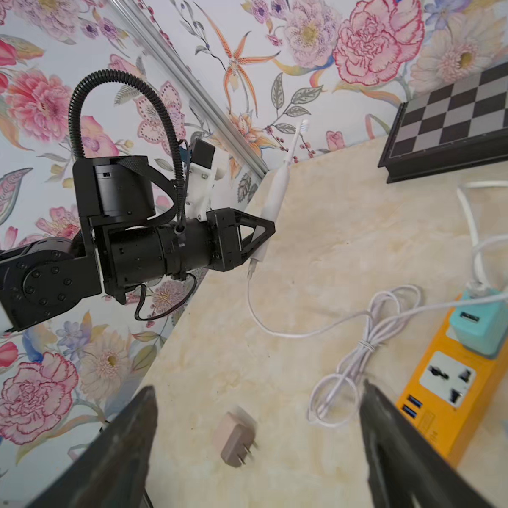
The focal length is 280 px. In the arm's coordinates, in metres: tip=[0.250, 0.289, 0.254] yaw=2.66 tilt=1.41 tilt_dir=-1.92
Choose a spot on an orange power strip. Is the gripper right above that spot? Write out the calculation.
Orange power strip: at (450, 396)
Going straight down, the gripper lands: below the image
Gap right in the image ≈ 0.033 m
Gap up in the image ≈ 0.073 m
Image right, in the arm's axes = (cos(yaw), sin(yaw)) = (cos(2.66), sin(2.66)) = (-0.886, 0.463)
Image up, in the arm's axes = (-sin(yaw), cos(yaw)) = (-0.463, -0.886)
Move = gap right × image right + gap up × image up = 0.033 × (-0.886, 0.463) + 0.073 × (-0.463, -0.886) = (-0.063, -0.049) m
New position = tip + move = (0.250, 0.289) + (-0.063, -0.049) = (0.187, 0.240) m
Length of the move = √((-0.063)² + (-0.049)²) = 0.080 m
Lined up (within 0.02 m)? 0.080 ≥ 0.02, so no
